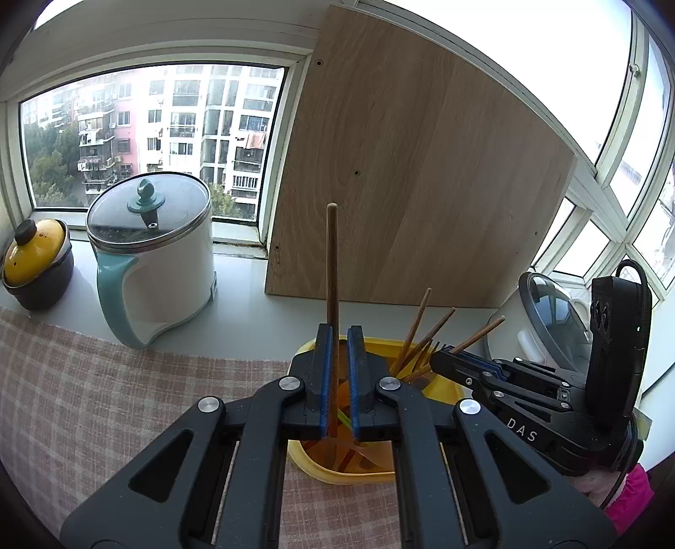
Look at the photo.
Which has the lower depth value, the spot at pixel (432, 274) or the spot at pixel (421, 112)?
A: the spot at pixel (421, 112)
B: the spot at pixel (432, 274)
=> A
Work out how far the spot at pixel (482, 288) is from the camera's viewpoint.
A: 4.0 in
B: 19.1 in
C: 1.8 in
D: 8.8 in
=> B
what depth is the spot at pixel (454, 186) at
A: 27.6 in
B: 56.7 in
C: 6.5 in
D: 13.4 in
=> D
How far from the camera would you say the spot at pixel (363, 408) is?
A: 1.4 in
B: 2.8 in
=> B
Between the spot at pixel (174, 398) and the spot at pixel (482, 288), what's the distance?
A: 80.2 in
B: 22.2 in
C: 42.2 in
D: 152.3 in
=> B
